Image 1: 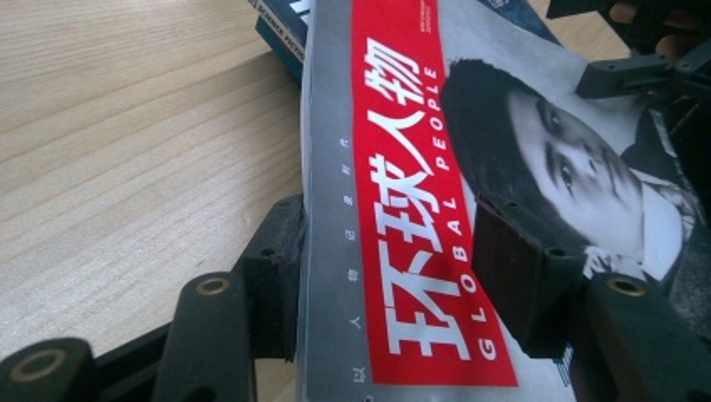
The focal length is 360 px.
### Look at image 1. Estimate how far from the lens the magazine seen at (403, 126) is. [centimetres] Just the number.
14.9

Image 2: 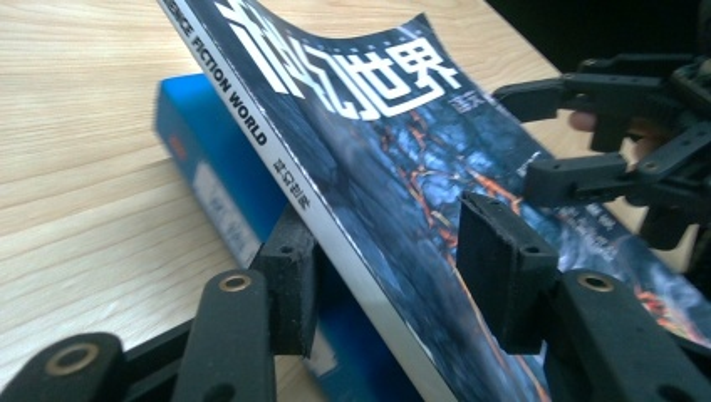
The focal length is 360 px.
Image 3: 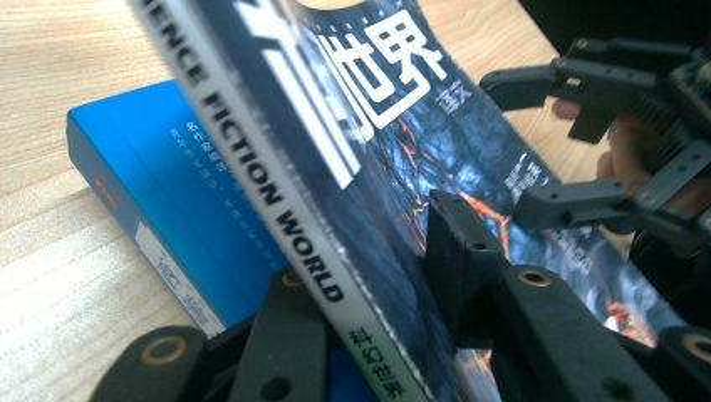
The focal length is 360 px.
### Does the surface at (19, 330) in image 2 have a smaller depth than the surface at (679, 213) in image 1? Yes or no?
Yes.

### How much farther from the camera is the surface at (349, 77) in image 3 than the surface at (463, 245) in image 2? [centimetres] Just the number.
5.4

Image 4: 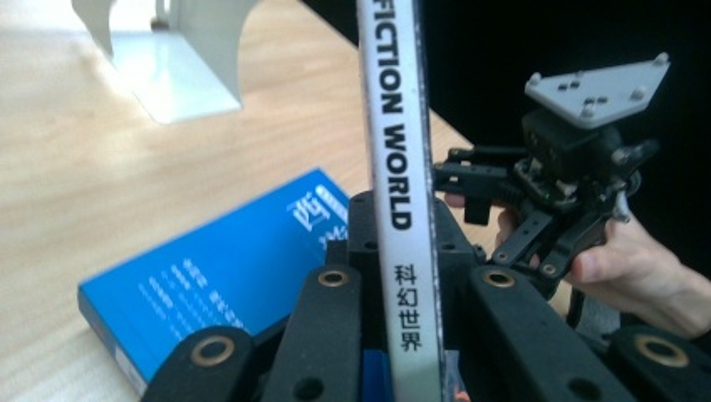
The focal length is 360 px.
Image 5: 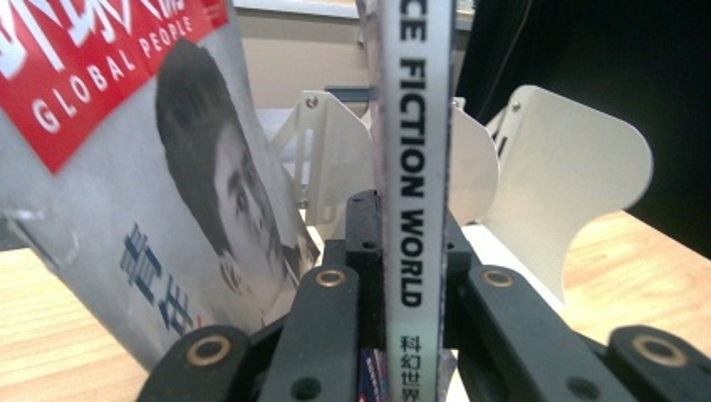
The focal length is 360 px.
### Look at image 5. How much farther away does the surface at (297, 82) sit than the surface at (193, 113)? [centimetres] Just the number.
127.8

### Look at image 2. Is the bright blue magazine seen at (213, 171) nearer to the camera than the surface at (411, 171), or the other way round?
bright blue magazine seen at (213, 171)

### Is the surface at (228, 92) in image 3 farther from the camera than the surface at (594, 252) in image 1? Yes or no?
No.

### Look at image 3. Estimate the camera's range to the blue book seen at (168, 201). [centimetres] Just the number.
10.3

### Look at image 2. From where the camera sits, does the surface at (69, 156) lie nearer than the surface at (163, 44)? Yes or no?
Yes.

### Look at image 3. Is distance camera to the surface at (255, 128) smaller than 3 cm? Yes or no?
No.

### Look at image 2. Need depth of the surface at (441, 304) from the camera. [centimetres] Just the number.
11.1

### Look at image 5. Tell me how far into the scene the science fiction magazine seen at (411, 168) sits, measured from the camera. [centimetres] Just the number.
5.3

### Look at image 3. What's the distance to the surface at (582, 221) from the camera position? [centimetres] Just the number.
15.4

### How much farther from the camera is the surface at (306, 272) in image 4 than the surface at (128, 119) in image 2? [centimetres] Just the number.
5.6

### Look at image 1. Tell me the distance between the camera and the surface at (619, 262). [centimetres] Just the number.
18.5

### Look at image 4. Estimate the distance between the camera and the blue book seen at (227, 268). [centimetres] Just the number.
20.9

